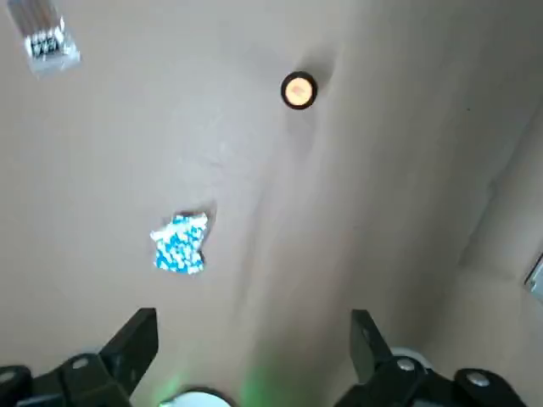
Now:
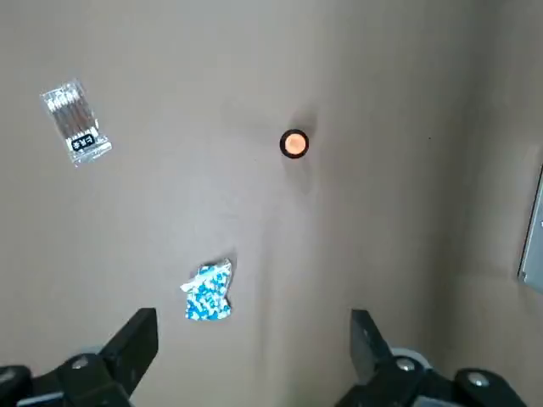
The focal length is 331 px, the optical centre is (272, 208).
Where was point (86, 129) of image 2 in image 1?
[48, 29]
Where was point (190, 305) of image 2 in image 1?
[159, 255]
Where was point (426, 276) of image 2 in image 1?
[423, 266]
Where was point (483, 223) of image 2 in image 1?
[504, 220]
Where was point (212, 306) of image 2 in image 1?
[183, 259]
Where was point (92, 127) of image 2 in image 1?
[57, 28]
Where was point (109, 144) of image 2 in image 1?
[77, 55]
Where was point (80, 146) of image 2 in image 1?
[41, 51]
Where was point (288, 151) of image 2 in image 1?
[289, 99]
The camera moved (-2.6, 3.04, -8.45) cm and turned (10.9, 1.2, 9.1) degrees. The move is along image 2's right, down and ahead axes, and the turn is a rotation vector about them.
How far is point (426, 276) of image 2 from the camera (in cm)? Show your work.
Match in image 1: (423, 266)
Lens distortion: small
With the camera's turn undone = (423, 266) rotated by (-10.9, -1.2, -9.1) degrees = (434, 307)
Shift in y = 307 − 276 = 31 px
Pixels from centre = 307 − 208 = 99 px
Depth = (focal length × move down − pixels from centre × move ahead) / shift = (331 × 3.04 − 99 × (-8.45)) / 31 = (1006.24 − (-836.55)) / 31 = 1842.79 / 31 = 59.4 cm
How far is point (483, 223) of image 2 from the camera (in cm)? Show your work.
Match in image 1: (504, 220)
Lens distortion: small
With the camera's turn undone = (504, 220) rotated by (-10.9, -1.2, -9.1) degrees = (501, 246)
Shift in y = 246 − 223 = 23 px
Pixels from centre = 246 − 208 = 38 px
Depth = (focal length × move down − pixels from centre × move ahead) / shift = (331 × 3.04 − 38 × (-8.45)) / 23 = (1006.24 − (-321.1)) / 23 = 1327.34 / 23 = 57.7 cm
